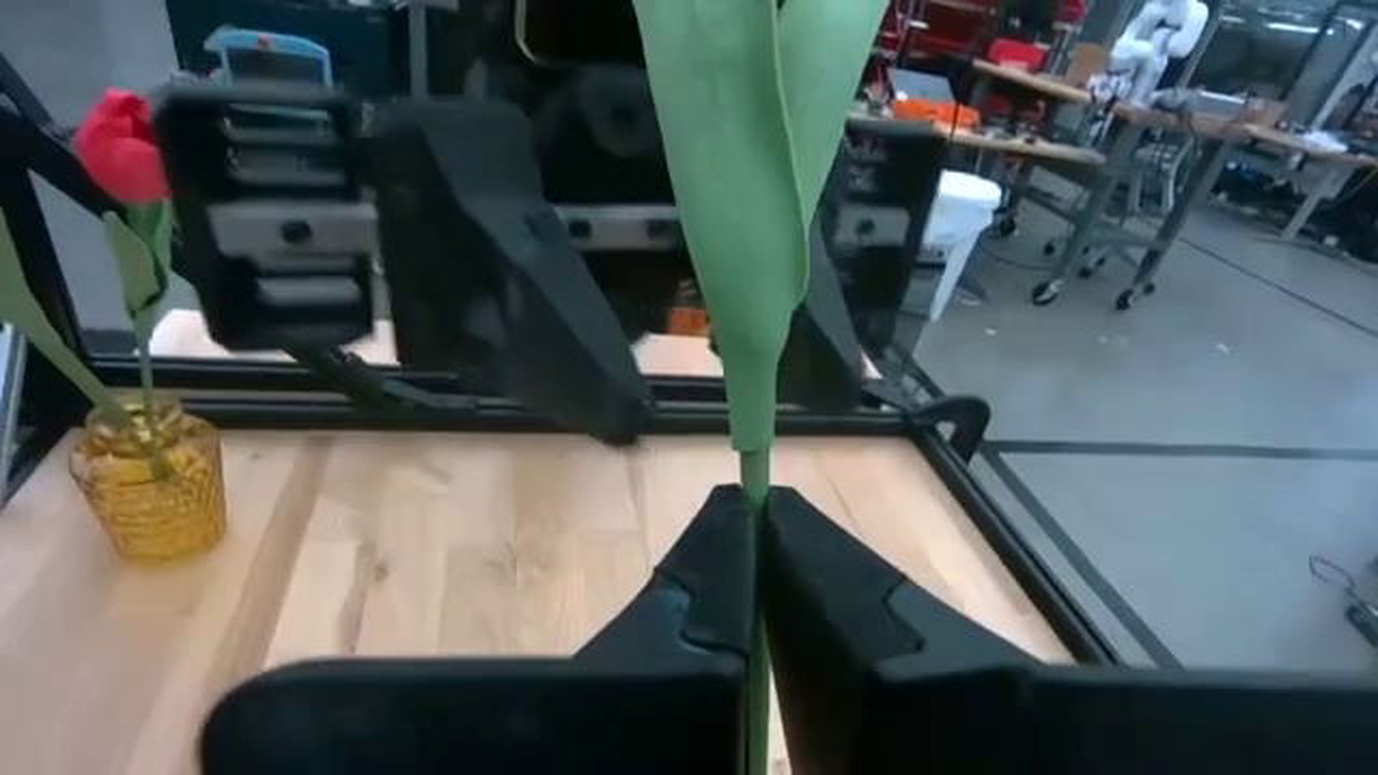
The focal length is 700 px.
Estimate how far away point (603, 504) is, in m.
0.557
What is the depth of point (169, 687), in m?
0.375
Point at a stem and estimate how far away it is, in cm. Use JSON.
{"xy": [754, 459], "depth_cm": 10.5}
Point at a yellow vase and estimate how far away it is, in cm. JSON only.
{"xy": [145, 463], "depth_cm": 40.7}
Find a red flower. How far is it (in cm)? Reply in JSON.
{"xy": [117, 149], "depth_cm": 24.7}
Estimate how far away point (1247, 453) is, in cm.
261.8
